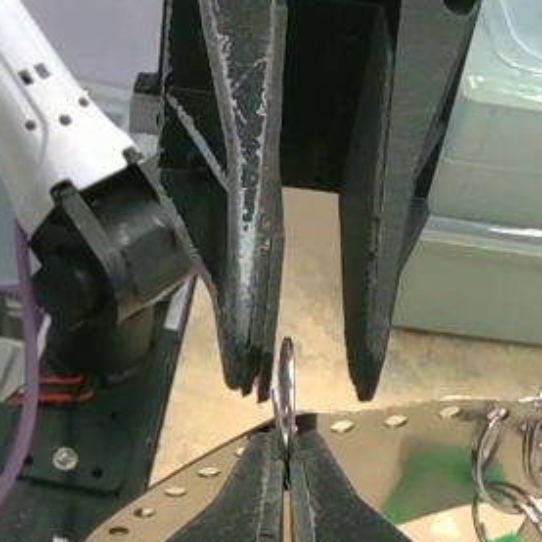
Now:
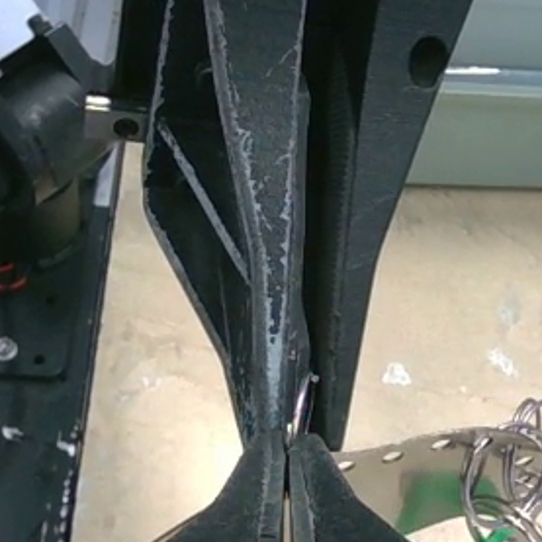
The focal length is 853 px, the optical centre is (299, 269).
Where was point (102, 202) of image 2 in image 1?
[172, 325]
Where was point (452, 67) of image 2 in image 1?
[520, 229]
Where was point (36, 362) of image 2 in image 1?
[93, 475]
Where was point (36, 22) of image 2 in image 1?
[129, 153]
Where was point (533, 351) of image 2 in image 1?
out of view
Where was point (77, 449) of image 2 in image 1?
out of view
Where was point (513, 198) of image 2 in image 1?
out of view
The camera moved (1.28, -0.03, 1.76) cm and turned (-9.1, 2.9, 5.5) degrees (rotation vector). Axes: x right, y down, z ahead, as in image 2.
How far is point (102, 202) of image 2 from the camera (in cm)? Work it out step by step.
Same point in image 1: (172, 325)
Lens distortion: small
With the camera's turn undone = (172, 325) rotated by (9.1, -2.9, -5.5) degrees = (127, 203)
Shift in x = 127 - 102 = 25 px
Pixels from centre = 127 - 299 = -172 px
Depth = (focal length × move right - pixels from centre × move ahead) / shift = (853 × 1.28 - (-172) × 1.76) / 25 = (1091.84 - (-302.72)) / 25 = 1394.56 / 25 = 55.8 cm
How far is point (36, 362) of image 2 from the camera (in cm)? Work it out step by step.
Same point in image 1: (93, 475)
Lens distortion: small
With the camera's turn undone = (93, 475) rotated by (9.1, -2.9, -5.5) degrees = (67, 358)
Shift in x = 67 - 36 = 31 px
Pixels from centre = 67 - 299 = -232 px
Depth = (focal length × move right - pixels from centre × move ahead) / shift = (853 × 1.28 - (-232) × 1.76) / 31 = (1091.84 - (-408.32)) / 31 = 1500.16 / 31 = 48.4 cm
